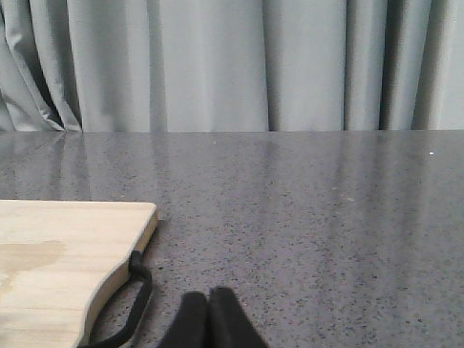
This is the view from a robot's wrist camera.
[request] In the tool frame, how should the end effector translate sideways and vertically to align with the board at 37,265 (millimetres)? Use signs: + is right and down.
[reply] [-113, 79]
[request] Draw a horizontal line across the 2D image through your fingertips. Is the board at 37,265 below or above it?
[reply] above
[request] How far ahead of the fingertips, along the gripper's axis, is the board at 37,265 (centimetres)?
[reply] 17.6
